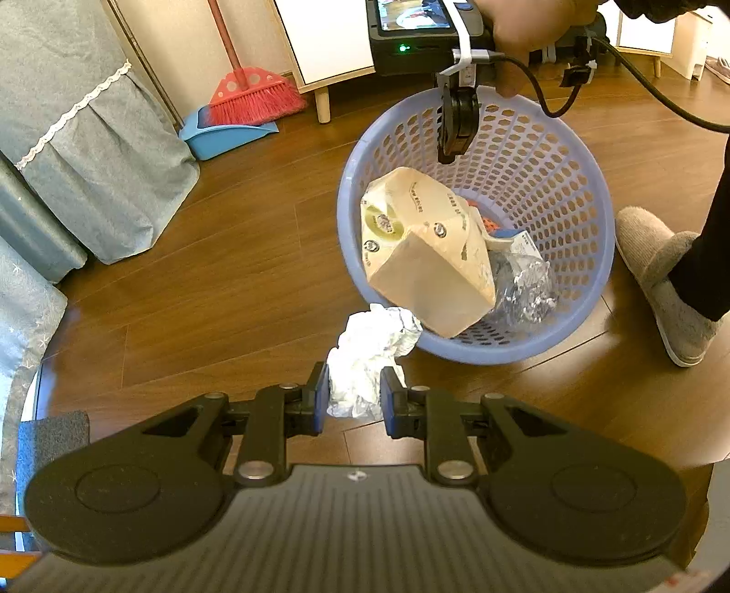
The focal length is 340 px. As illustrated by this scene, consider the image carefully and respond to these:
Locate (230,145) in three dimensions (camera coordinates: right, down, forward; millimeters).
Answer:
(-366, -416, 848)

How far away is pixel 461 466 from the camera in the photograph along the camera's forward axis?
0.203 feet

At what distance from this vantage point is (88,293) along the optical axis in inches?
26.62

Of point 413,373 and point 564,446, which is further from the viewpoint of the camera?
point 413,373

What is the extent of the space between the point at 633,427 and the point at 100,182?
3.496 feet

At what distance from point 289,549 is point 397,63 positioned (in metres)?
0.266

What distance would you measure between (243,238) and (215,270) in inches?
3.39

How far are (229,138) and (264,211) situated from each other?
1.109ft

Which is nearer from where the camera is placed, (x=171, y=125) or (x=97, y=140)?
(x=97, y=140)

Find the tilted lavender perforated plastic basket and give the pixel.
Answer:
(566,192)

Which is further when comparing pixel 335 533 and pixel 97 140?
pixel 97 140

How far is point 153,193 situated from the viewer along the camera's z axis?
0.717m

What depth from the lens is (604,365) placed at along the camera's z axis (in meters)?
0.377

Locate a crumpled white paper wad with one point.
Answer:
(371, 353)

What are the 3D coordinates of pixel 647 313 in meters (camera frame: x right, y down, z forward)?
(0.451, 0.031, 0.397)

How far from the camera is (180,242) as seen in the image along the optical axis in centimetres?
68.9

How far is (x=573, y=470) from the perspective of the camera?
53 millimetres

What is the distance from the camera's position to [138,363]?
521 millimetres

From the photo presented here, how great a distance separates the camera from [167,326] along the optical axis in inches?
21.92
